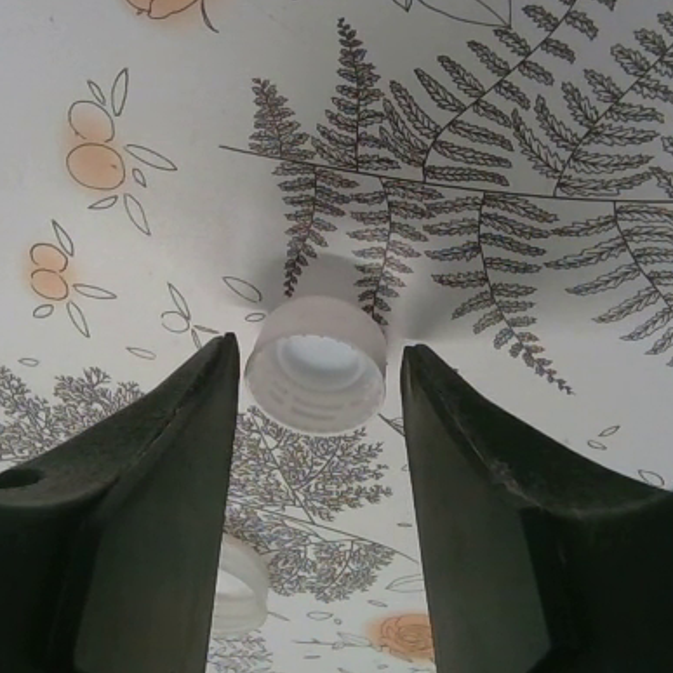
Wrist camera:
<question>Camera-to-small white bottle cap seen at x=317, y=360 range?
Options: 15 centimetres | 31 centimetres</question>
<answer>15 centimetres</answer>
